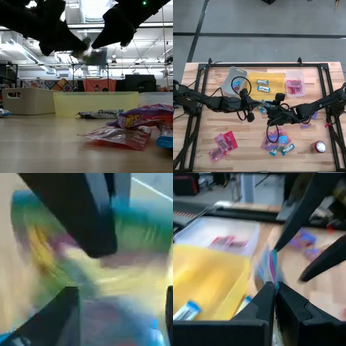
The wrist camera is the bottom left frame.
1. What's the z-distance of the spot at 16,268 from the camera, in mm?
~305 millimetres
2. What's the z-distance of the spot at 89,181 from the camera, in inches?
~4.4 inches
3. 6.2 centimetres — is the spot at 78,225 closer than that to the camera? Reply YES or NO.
NO
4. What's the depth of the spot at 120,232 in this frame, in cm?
~12.3 centimetres
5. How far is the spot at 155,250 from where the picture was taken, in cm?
~12.6 centimetres
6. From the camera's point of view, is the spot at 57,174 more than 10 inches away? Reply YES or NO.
NO
